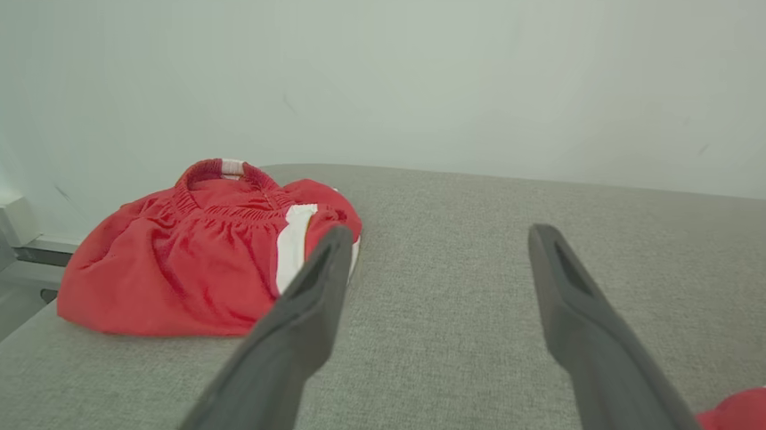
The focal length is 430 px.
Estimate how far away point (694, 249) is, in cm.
32.2
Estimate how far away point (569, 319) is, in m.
0.084
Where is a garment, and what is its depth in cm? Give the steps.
Position in the image: (183, 267)
Opposite edges: (86, 326), (327, 186)
Span in pixels = √((327 - 86)² + (326 - 186)²) = 279 px
Physical span ≈ 18.8 cm
Depth = focal length × physical span / span in pixels = 430 × 18.8 / 279 = 29.0 cm
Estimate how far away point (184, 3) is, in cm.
56.5
